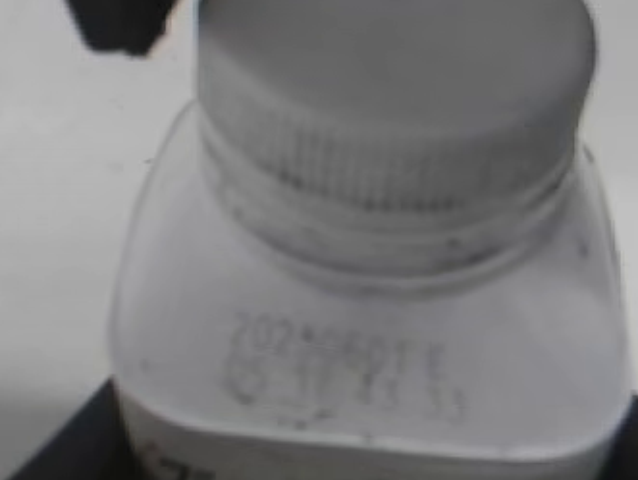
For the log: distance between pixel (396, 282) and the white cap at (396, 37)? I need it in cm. ~2 cm
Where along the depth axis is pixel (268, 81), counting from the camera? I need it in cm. ~8 cm
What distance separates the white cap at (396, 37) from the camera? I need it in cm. ~8 cm
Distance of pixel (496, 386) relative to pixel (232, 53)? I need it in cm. ~4 cm
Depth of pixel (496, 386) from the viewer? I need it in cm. ~9 cm
